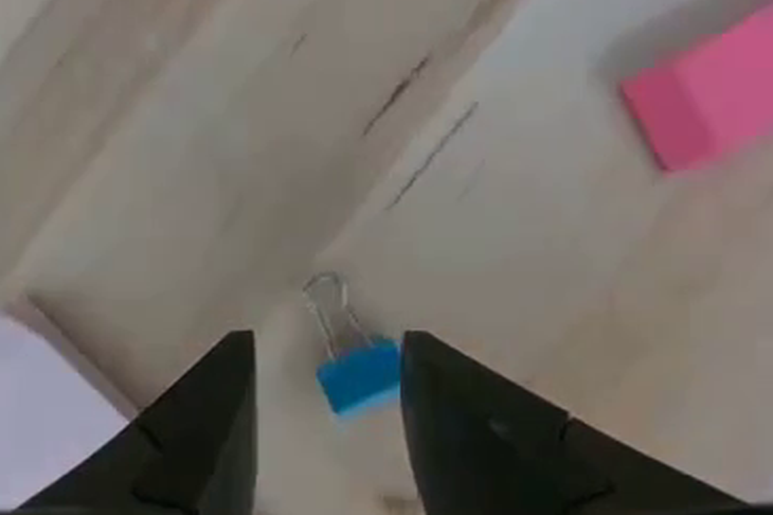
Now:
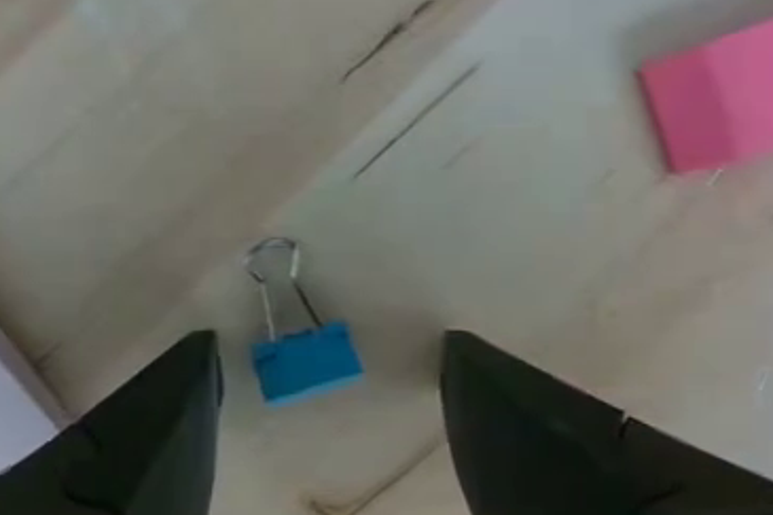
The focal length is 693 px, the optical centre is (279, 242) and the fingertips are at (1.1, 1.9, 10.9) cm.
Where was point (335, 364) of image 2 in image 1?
[384, 377]
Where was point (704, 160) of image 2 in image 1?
[688, 159]
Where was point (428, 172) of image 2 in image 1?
[447, 201]
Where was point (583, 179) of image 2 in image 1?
[585, 188]
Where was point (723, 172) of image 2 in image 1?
[710, 166]
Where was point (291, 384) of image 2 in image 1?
[351, 397]
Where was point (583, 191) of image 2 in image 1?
[586, 199]
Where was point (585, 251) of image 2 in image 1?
[594, 251]
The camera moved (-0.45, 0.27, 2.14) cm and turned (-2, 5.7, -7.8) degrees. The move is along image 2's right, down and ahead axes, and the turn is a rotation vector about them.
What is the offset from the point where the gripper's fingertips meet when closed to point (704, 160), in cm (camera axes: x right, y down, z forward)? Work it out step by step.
Same point in image 1: (688, 159)
Lens distortion: small
Without the rotation = (688, 159) rotated by (2, -5.7, 7.8) degrees = (610, 188)
Parallax in x = 610 - 704 = -94 px
Pixels from centre = 610 - 279 = 331 px
Depth = (focal length * move right - pixels from centre * move ahead) / parallax = (693 * (-0.45) - 331 * 2.14) / (-94) = (-311.85 - 708.34) / (-94) = -1020.19 / (-94) = 10.9 cm
Right of the camera = (x - centre x) * depth / focal length = (704 - 279) * 10.9 / 693 = 6.7 cm
Down from the camera = (y - centre y) * depth / focal length = (160 - 242) * 10.9 / 693 = -1.3 cm
Offset = (right, down, depth) - fingertips = (6.7, -1.3, 10.9) - (1.1, 1.9, 10.9) = (5.6, -3.2, 0.0) cm
If I closed now, would that point be between the fingertips? no
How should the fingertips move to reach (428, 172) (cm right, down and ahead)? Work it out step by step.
Same point in image 1: (447, 201)
Lens distortion: small
Without the rotation = (447, 201) rotated by (2, -5.7, 7.8) degrees = (382, 196)
Parallax in x = 382 - 428 = -46 px
Pixels from centre = 382 - 279 = 103 px
Depth = (focal length * move right - pixels from centre * move ahead) / parallax = (693 * (-0.45) - 103 * 2.14) / (-46) = (-311.85 - 220.42) / (-46) = -532.27 / (-46) = 11.6 cm
Right of the camera = (x - centre x) * depth / focal length = (428 - 279) * 11.6 / 693 = 2.5 cm
Down from the camera = (y - centre y) * depth / focal length = (172 - 242) * 11.6 / 693 = -1.2 cm
Offset = (right, down, depth) - fingertips = (2.5, -1.2, 11.6) - (1.1, 1.9, 10.9) = (1.4, -3.1, 0.7) cm
If I closed now, would that point be between the fingertips? no
